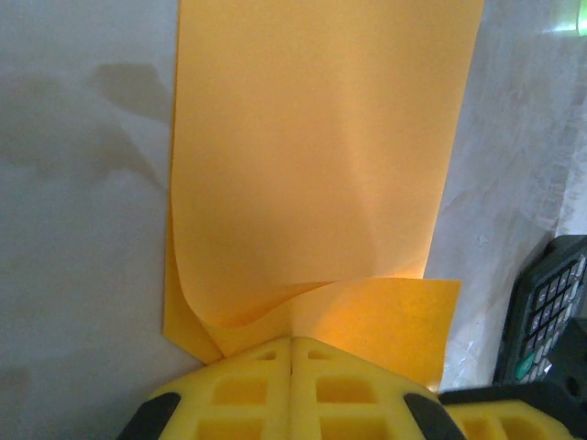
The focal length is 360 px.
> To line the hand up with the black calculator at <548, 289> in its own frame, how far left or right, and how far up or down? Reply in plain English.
The sideways and vertical offset from the gripper's axis to the black calculator at <548, 289> is 184 millimetres right and 82 millimetres down.
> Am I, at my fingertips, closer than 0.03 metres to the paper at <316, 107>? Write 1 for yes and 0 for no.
0
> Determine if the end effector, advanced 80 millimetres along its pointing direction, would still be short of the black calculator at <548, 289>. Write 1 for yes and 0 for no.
1
